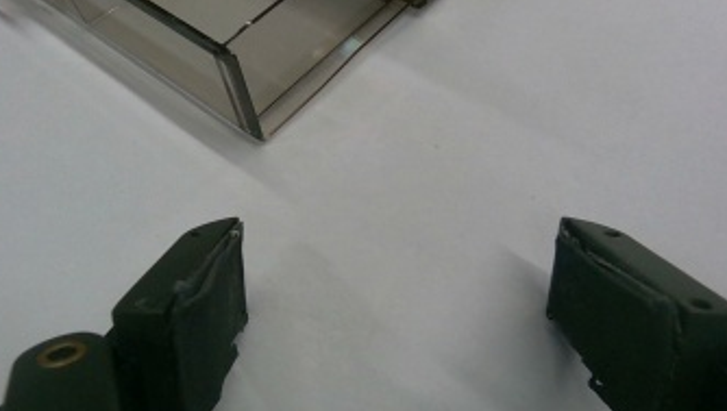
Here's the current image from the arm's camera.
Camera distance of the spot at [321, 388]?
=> Maybe 9 cm.
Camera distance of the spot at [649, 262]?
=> Maybe 7 cm.
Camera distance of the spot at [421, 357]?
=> Maybe 10 cm.
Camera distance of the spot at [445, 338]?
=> Maybe 10 cm.
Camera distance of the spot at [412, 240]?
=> Maybe 11 cm.
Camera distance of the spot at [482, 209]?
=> Maybe 12 cm.
